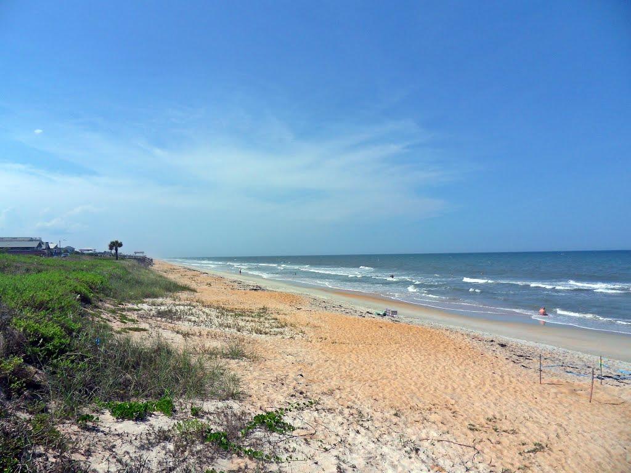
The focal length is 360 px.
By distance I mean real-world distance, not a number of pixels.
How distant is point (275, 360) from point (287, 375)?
4.46ft

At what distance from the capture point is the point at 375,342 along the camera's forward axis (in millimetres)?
14219

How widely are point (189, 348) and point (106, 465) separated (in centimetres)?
544

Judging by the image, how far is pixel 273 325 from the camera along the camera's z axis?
608 inches

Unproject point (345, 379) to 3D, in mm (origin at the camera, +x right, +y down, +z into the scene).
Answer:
(775, 3717, 9250)

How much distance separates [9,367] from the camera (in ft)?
15.5

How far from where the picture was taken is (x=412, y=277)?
52.8 meters

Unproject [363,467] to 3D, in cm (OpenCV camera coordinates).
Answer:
(72, 345, 532)

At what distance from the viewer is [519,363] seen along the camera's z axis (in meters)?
12.6

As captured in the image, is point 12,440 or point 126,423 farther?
point 126,423

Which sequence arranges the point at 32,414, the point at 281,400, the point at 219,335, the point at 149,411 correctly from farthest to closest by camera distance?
the point at 219,335
the point at 281,400
the point at 149,411
the point at 32,414

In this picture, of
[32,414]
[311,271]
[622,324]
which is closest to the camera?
[32,414]

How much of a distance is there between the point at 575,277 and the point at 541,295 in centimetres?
2286

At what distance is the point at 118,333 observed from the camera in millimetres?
9258

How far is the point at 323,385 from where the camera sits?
8.55m

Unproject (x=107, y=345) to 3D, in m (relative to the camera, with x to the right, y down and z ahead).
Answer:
(-4.05, 2.12, 6.94)

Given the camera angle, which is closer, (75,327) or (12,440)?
(12,440)

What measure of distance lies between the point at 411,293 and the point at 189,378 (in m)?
30.7

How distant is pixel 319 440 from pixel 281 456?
900 mm

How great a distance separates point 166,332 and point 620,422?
39.6 ft

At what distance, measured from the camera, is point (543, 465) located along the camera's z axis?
6227 millimetres

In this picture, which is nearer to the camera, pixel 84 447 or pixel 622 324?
pixel 84 447

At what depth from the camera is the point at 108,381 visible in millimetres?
5664
